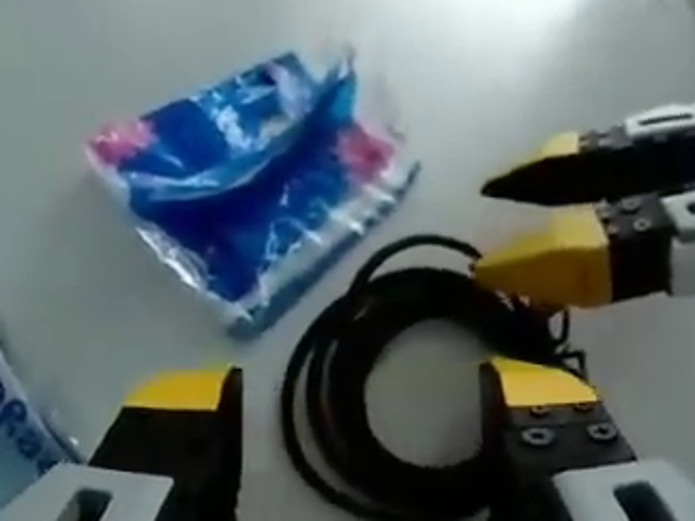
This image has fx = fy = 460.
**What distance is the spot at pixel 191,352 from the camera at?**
Maybe 16.1 centimeters.

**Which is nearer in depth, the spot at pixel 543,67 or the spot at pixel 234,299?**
The spot at pixel 234,299 is nearer.

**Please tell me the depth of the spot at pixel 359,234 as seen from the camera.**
20.7 centimeters from the camera.

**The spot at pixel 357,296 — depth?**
18.3 centimeters, roughly.

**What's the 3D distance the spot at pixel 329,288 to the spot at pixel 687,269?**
Somewhere around 13.7 centimeters.

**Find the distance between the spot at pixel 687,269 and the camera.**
It's roughly 11.4 centimeters from the lens.

